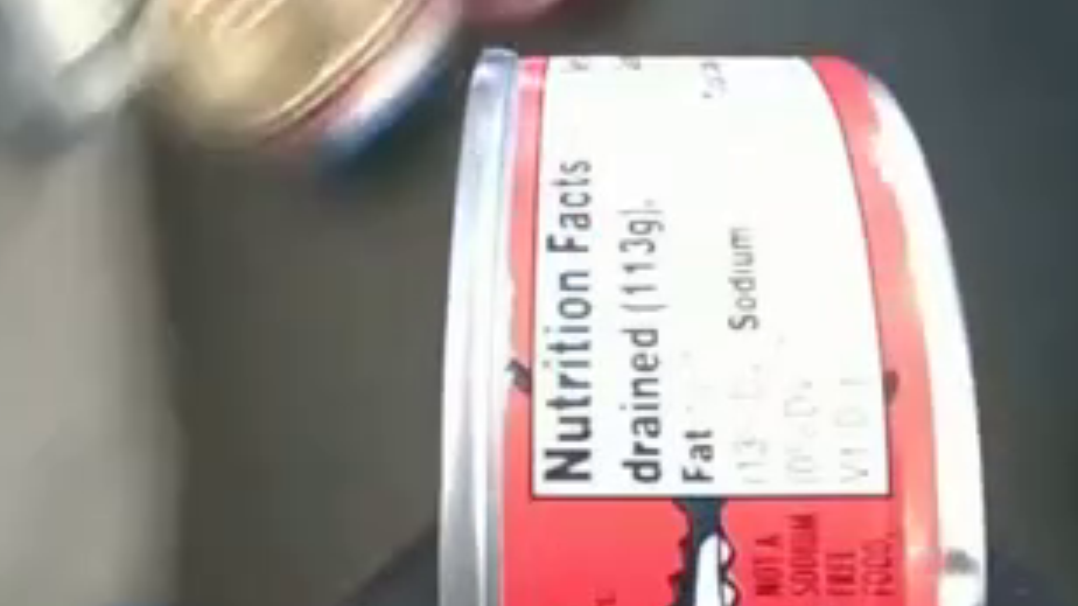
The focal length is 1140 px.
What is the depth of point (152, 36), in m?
0.405
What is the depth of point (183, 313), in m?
0.412
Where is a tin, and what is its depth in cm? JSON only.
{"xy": [712, 418], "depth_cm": 7.5}
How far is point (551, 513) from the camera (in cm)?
7.3
